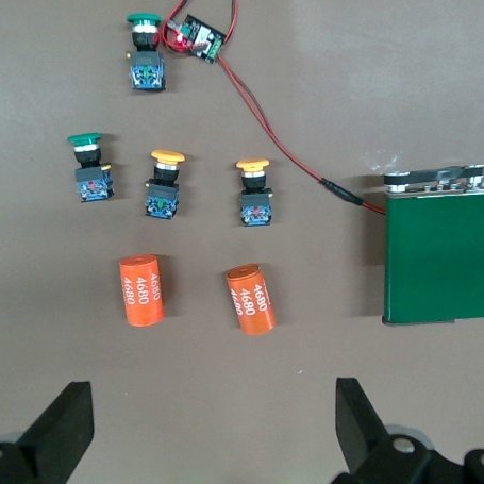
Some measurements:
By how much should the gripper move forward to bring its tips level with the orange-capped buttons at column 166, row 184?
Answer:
33.1 centimeters
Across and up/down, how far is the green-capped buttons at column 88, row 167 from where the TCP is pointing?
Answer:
left: 17.1 centimeters, up: 11.1 centimeters
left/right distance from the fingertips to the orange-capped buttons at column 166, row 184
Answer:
left: 8.0 centimeters
